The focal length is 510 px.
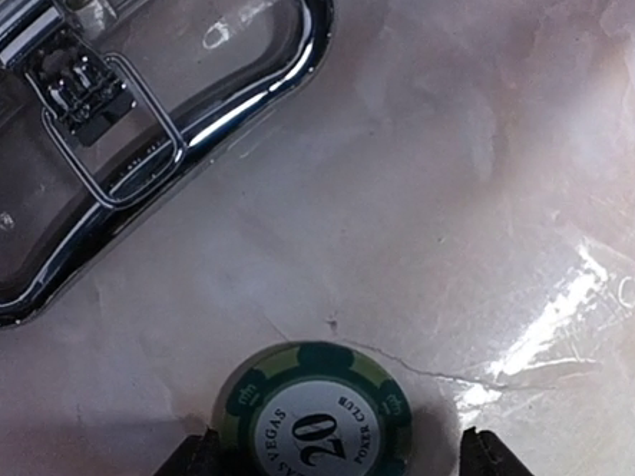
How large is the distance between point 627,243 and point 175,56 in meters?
0.114

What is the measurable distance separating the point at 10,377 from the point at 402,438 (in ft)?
0.289

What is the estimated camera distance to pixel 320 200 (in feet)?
0.341

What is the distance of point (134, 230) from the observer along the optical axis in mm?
102

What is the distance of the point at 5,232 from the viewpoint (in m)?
0.100

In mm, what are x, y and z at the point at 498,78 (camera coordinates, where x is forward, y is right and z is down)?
(107, 41, -36)

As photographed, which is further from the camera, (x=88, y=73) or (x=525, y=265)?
(x=525, y=265)

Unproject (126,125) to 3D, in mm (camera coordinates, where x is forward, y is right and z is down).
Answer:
(102, -41, -24)

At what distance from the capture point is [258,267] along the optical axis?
0.337 feet

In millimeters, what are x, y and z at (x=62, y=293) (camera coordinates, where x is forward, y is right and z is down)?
(93, -51, 12)

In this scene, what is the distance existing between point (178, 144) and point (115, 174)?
0.015 m

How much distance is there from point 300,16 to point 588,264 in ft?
0.276

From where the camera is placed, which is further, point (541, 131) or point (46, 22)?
point (541, 131)

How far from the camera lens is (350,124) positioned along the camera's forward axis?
0.344 feet

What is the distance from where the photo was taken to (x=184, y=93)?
0.103 m

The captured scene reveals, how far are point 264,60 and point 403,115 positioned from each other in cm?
3.2

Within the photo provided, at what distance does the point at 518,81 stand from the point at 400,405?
0.254 ft

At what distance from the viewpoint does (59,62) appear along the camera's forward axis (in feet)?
0.257

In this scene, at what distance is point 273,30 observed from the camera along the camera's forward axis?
10.4 cm

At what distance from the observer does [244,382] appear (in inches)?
3.93

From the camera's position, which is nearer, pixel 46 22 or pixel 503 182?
pixel 46 22
